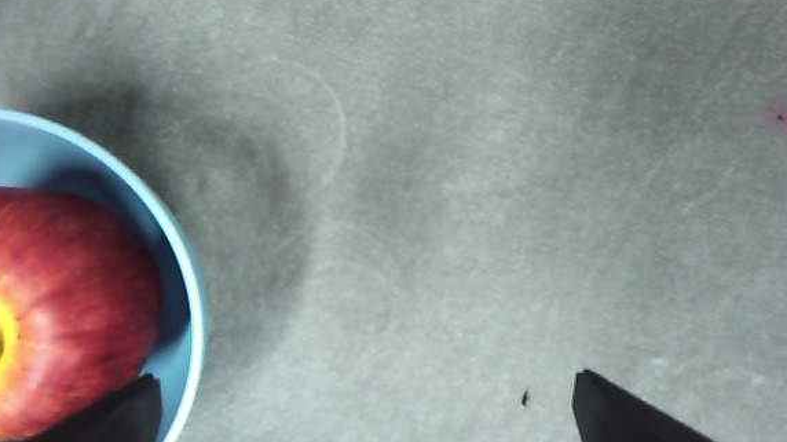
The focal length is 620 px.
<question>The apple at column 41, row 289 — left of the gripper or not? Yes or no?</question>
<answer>yes</answer>
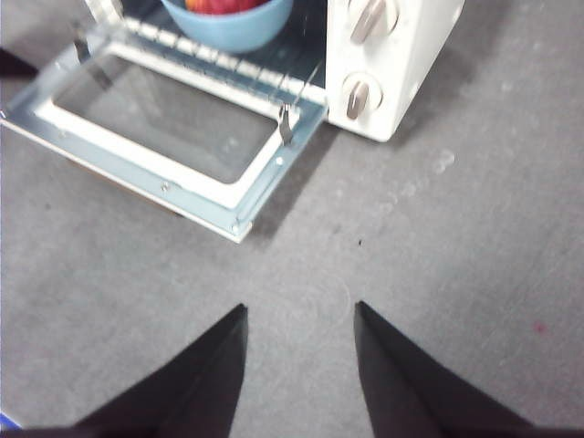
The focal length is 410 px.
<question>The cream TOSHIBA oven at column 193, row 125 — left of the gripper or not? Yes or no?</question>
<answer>yes</answer>
